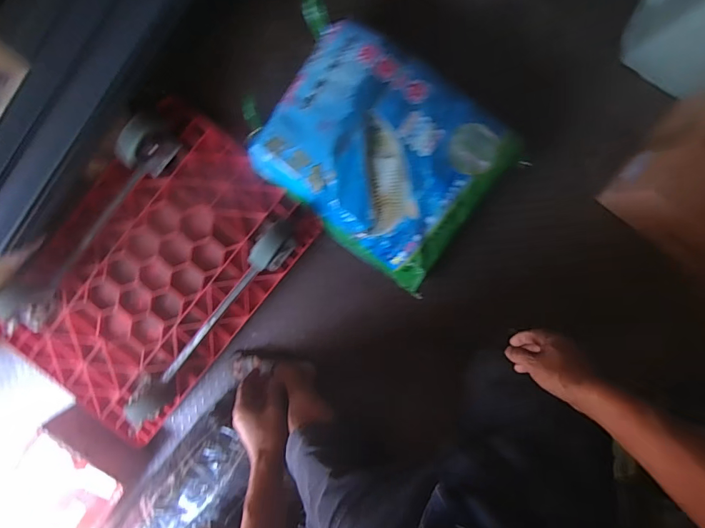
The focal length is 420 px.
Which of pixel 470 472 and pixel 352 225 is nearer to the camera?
pixel 470 472

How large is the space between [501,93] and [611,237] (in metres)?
0.579

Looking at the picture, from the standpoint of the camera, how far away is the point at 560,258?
1.523m

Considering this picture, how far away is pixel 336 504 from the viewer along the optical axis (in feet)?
2.204

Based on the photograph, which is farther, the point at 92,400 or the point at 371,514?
the point at 92,400

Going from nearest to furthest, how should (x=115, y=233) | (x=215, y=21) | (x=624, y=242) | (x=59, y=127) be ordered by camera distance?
(x=59, y=127) < (x=215, y=21) < (x=115, y=233) < (x=624, y=242)

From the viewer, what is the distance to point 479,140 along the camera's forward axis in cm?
116.0

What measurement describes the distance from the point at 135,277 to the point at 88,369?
340mm

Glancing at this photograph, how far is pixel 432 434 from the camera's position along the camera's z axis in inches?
52.71

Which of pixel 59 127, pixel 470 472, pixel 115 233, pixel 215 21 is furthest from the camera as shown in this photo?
pixel 115 233

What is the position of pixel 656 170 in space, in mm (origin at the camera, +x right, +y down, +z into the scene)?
(839, -254, 1317)

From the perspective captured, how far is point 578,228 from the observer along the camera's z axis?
4.901 feet

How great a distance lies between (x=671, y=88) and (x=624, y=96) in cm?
10.5

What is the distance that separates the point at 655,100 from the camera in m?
1.363

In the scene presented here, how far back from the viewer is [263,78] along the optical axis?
47.41 inches

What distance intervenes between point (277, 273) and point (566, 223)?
0.980 metres

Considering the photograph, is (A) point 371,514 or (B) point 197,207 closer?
(A) point 371,514

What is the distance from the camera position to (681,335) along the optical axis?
134.6 cm

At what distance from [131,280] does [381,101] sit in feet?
2.868

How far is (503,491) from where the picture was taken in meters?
0.566

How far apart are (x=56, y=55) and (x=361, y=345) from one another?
3.845 ft

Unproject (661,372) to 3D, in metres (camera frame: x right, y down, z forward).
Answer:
(0.923, 0.336, 1.369)

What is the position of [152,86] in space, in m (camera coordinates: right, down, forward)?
(-0.532, -0.464, 1.074)
